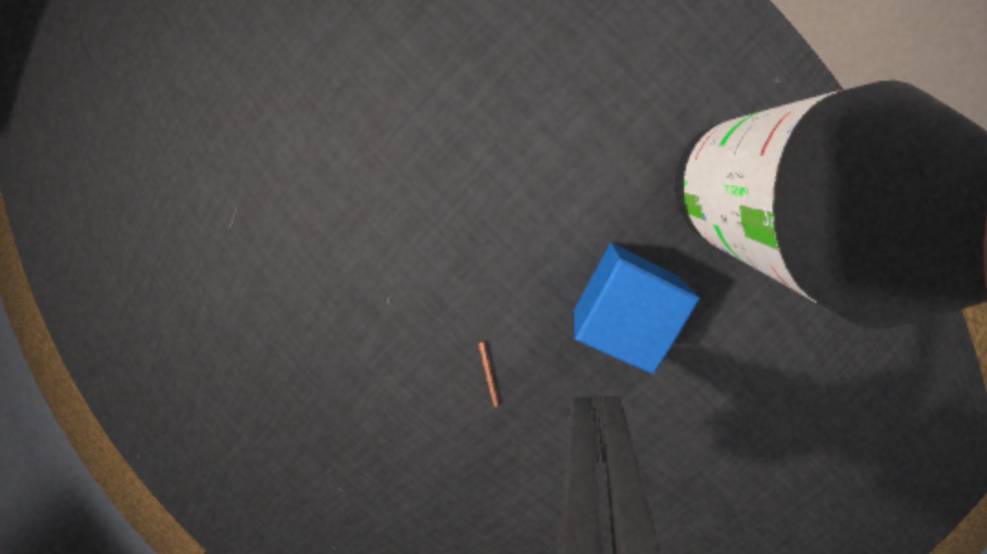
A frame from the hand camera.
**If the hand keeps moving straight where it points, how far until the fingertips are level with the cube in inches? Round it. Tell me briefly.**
1 inch forward.

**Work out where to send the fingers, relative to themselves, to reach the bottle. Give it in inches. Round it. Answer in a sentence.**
Shift 2 inches to the right, 4 inches up and 2 inches back.

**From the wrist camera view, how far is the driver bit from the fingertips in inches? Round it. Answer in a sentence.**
It measures 3 inches.

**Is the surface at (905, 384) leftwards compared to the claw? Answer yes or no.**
No.

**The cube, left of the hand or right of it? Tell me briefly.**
Looks like right.

